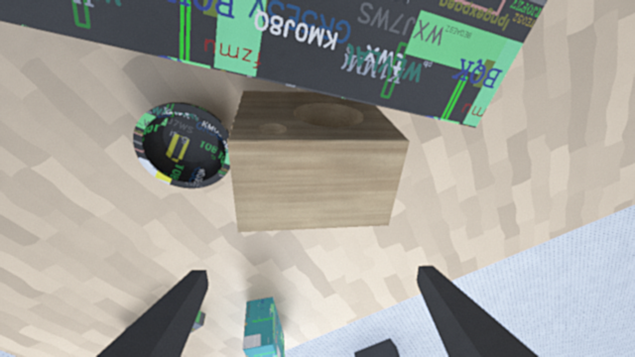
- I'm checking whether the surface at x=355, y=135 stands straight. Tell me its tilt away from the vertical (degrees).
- 1 deg.
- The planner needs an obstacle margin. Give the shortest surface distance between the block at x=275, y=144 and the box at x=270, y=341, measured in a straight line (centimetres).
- 16.2 cm.
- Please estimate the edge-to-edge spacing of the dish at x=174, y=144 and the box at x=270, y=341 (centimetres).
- 15.7 cm.
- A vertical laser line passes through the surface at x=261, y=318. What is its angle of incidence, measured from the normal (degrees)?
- 90 deg.
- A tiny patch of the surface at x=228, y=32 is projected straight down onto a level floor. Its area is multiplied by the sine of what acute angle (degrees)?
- 90 deg.
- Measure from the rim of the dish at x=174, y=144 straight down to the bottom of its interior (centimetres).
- 1.6 cm.
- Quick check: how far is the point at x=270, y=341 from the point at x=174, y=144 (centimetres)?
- 19.3 cm.
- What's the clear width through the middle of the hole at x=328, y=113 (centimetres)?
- 3.9 cm.
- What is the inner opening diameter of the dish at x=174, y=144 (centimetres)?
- 5.0 cm.
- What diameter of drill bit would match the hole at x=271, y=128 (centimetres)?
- 1.4 cm.
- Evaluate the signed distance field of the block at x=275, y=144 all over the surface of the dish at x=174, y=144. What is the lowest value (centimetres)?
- 0.7 cm.
